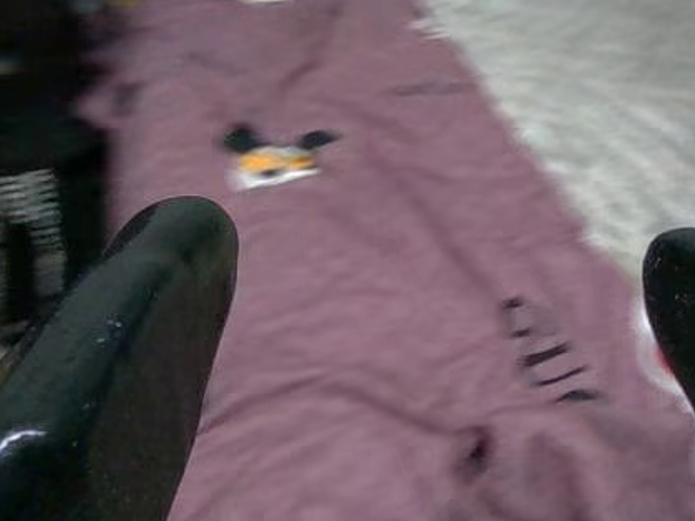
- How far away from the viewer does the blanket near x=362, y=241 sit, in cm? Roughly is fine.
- That's 62 cm.
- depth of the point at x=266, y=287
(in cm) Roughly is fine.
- 59 cm or so.
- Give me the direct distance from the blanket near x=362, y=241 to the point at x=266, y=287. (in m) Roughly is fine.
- 0.10 m
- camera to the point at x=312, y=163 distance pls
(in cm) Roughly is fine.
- That's 73 cm.
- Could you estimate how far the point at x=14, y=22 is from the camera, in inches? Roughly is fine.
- 38 in from the camera.
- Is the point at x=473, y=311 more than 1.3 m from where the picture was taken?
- no
